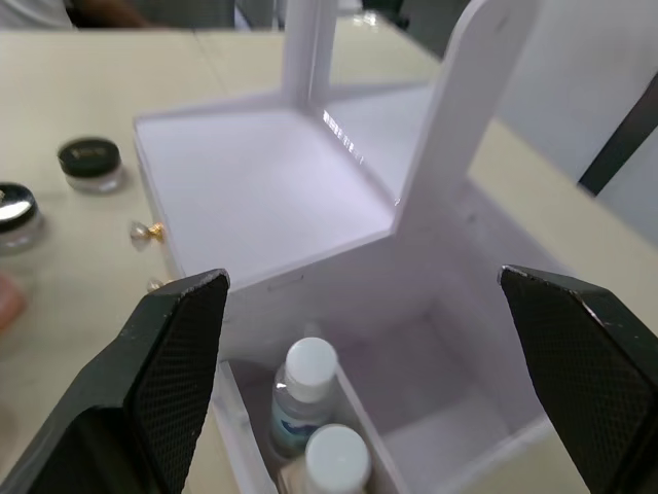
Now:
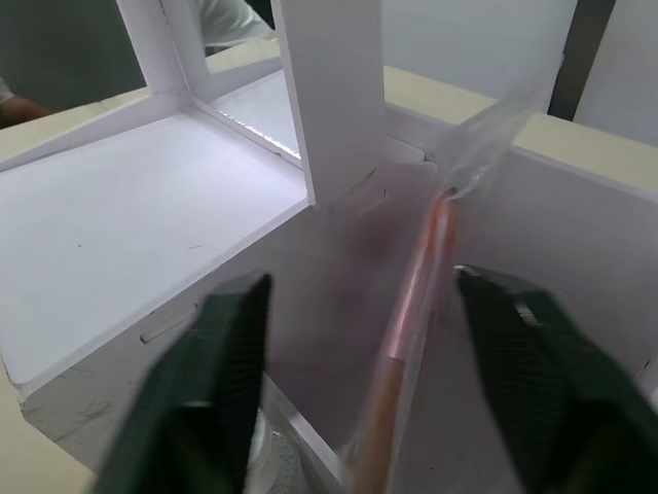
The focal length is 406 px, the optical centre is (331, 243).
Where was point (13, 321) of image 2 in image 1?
[186, 247]
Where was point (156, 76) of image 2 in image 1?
[290, 72]
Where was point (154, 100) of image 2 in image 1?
[281, 92]
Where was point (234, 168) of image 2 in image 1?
[335, 178]
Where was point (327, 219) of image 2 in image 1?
[396, 246]
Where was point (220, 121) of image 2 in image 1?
[329, 129]
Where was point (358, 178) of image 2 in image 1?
[425, 227]
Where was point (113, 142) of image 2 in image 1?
[243, 118]
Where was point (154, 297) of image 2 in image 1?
[282, 264]
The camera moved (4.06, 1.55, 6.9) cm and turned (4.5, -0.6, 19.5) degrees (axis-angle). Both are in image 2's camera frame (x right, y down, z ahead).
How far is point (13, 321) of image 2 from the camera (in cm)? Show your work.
Same point in image 1: (186, 247)
Lens distortion: too large to triangulate
Depth by eye ≈ 12.8 cm
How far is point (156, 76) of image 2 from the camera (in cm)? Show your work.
Same point in image 1: (290, 72)
Lens distortion: small
Corrected for the turn = (290, 72) rotated by (-4.5, 0.6, -19.5) degrees = (247, 130)
Parallax in x = 247 - 156 = 91 px
Pixels from centre = 247 - 331 = -84 px
Depth = (focal length · move right - pixels from centre · move ahead) / parallax = (406 · 4.06 - (-84) · 6.9) / 91 = (1648.36 - (-579.6)) / 91 = 2227.96 / 91 = 24.5 cm
